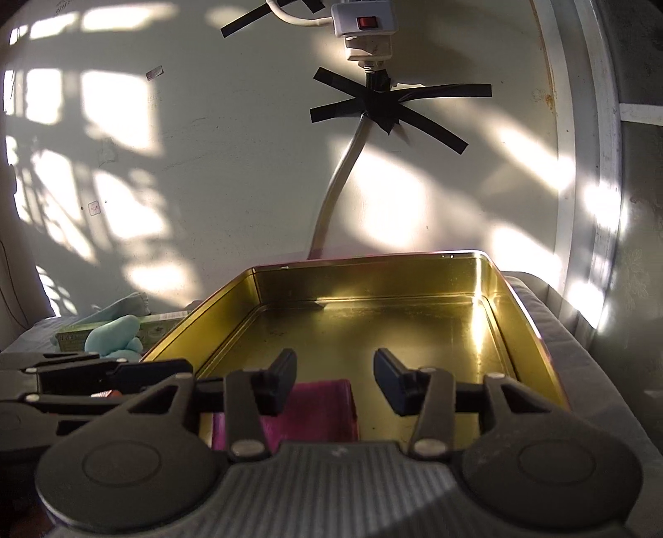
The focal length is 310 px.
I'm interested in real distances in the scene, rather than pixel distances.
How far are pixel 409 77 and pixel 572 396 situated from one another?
385mm

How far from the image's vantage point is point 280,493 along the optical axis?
0.04 metres

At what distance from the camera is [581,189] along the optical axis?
0.30 m

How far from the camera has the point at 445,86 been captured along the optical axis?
0.31 meters

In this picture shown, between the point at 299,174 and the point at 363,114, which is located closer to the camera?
the point at 363,114

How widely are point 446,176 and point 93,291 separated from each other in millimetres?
680

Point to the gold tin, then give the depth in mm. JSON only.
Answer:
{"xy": [373, 262], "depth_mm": 370}

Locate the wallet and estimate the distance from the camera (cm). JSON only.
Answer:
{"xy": [315, 410], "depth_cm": 18.1}

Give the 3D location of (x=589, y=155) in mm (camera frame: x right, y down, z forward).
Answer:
(328, -172, 279)

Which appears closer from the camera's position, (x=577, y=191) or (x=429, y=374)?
(x=429, y=374)

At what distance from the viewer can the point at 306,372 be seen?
0.29 meters

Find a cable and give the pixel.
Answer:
(335, 194)

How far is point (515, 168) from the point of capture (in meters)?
0.35

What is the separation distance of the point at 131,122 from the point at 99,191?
142 mm

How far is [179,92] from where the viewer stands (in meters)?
0.33

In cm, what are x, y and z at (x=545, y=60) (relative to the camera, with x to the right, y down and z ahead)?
(28.5, -31.2, 26.6)

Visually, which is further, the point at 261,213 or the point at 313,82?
the point at 261,213

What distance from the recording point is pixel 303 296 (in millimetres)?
412

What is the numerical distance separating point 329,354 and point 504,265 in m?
0.29

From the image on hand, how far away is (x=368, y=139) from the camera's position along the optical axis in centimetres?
35.1
